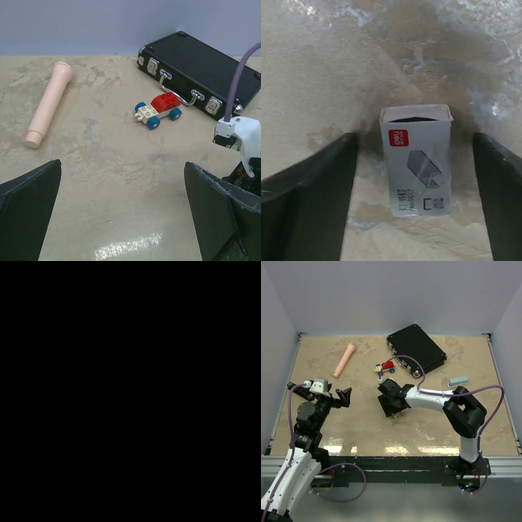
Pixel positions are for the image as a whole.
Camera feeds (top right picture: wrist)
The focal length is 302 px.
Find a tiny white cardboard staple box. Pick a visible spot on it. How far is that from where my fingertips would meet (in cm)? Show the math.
Where the fingertips would meet: at (414, 139), depth ≈ 14.9 cm
Tiny white cardboard staple box: at (415, 160), depth ≈ 13.7 cm
Forward = object depth - fingertip depth = 13.7 - 14.9 = -1.2 cm
Right of the fingertips ≈ 0.1 cm
Down from the fingertips ≈ 0.8 cm
Distance = √(forward² + right² + down²) = √((-1.2)² + 0.1² + 0.8²) = 1.4 cm
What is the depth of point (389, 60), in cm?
13.5
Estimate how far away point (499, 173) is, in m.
0.10
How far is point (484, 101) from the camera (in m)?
0.14
